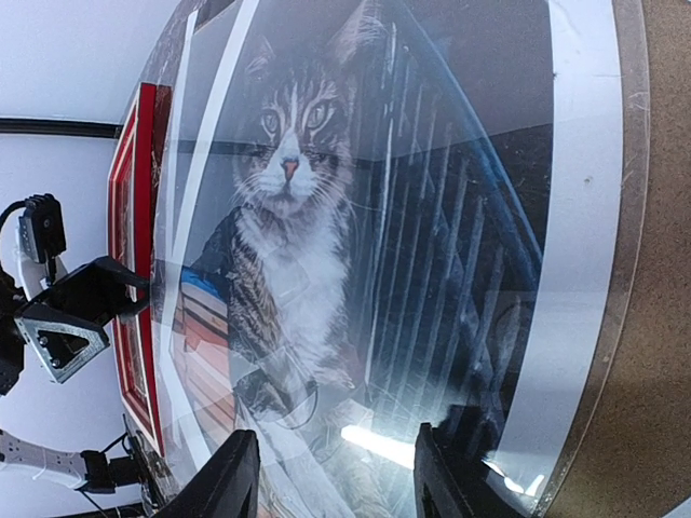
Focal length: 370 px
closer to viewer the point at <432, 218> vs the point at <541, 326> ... The point at <541, 326>
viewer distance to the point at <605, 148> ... 0.060 m
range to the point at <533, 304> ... 0.074 m
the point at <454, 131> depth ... 0.089 m
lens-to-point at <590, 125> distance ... 0.062 m
